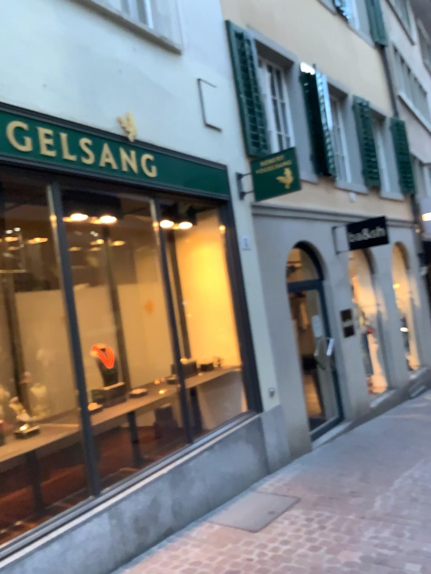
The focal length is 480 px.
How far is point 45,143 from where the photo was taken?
3.28 metres

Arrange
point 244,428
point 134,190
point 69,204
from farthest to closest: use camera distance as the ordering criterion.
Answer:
point 244,428
point 134,190
point 69,204

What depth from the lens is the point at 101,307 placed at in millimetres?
4328

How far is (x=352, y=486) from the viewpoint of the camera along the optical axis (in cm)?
453

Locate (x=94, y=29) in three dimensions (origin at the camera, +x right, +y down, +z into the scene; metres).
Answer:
(-0.95, -1.99, 3.81)

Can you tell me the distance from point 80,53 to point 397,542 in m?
4.20

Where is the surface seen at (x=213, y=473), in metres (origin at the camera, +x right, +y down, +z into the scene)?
(-0.01, 1.69, 4.23)

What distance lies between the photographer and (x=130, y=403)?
388 centimetres

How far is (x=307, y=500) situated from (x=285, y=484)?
490 millimetres

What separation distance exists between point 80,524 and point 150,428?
1.63 meters

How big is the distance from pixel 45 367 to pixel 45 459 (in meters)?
1.00

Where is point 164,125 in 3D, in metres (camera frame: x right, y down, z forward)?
(-0.46, -1.41, 4.39)

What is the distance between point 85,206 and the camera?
11.9ft

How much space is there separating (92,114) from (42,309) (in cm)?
156

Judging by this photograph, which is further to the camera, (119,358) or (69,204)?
(119,358)

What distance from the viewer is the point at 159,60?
453 centimetres

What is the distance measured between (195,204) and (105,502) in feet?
9.19

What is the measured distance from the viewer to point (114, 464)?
14.0 feet

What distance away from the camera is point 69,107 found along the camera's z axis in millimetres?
3494

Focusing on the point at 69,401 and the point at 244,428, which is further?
the point at 244,428

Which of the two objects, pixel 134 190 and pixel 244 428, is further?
pixel 244 428

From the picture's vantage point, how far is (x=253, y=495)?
4.52 m

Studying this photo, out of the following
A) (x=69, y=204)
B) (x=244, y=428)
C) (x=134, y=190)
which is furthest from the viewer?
(x=244, y=428)
